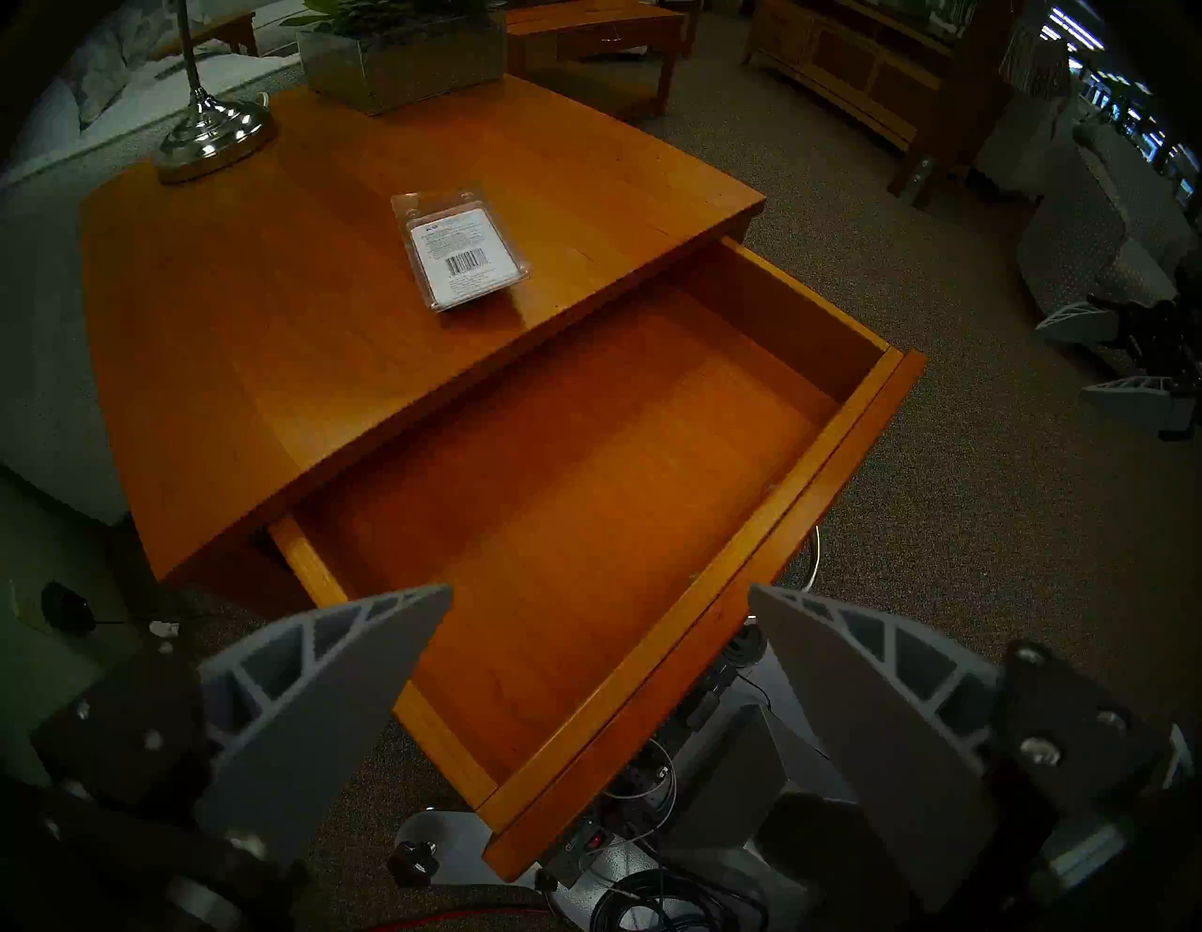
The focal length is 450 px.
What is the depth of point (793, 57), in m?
2.210
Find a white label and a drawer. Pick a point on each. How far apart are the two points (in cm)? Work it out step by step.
White label: at (465, 257), depth ≈ 29.9 cm
Drawer: at (598, 500), depth ≈ 35.3 cm
Gap in the image plane ≈ 19.2 cm
Depth gap = 35.3 - 29.9 = 5.4 cm
Straight-line distance = sqrt(gap in the image plane^2 + depth gap^2) = sqrt(19.2^2 + 5.4^2) = 19.9 cm
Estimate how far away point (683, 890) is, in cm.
50.6
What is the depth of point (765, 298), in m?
0.421
